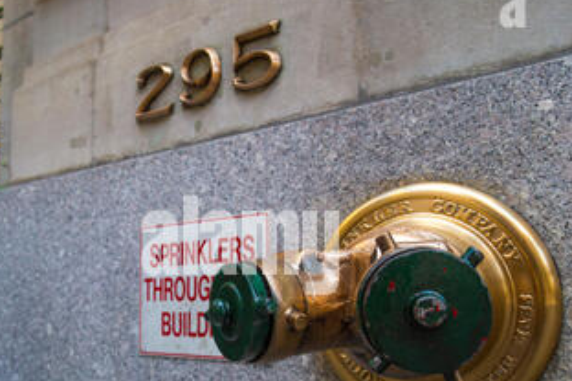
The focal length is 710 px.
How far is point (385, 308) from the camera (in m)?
0.63
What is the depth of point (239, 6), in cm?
102.7
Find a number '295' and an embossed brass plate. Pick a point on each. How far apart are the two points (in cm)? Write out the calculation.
Number '295': at (209, 76), depth: about 104.5 cm
Embossed brass plate: at (508, 297), depth: about 71.7 cm
Gap across the image: about 44.3 cm
Depth gap = 104.5 - 71.7 = 32.8 cm
Straight-line distance = sqrt(gap across the image^2 + depth gap^2) = sqrt(44.3^2 + 32.8^2) = 55.1 cm
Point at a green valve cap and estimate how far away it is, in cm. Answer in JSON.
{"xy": [426, 310], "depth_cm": 61.3}
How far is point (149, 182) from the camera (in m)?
1.10
